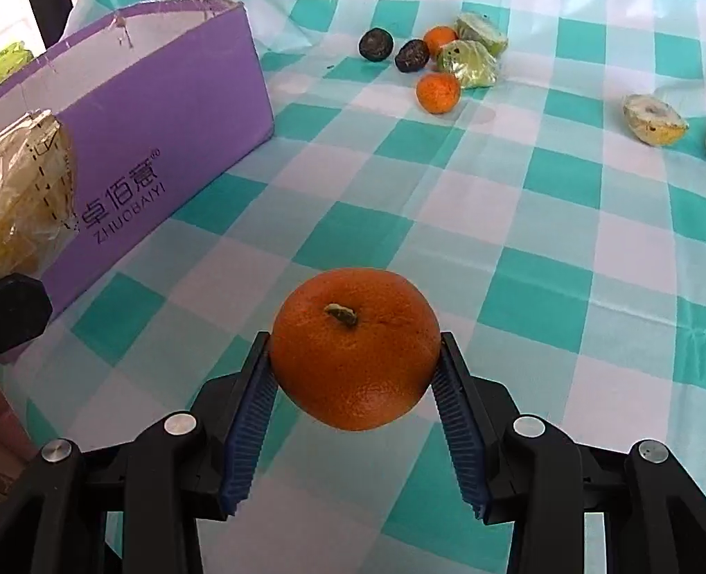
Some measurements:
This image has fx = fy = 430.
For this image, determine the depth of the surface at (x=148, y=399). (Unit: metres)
Estimated at 0.208 metres.
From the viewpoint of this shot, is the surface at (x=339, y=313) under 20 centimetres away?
yes
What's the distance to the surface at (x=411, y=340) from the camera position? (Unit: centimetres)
About 9.9 centimetres from the camera.
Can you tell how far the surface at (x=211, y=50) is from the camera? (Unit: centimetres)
That's 25.0 centimetres.
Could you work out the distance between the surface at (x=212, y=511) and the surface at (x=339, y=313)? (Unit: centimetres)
5.3 centimetres
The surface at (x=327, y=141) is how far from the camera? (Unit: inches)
Estimated at 13.1 inches.
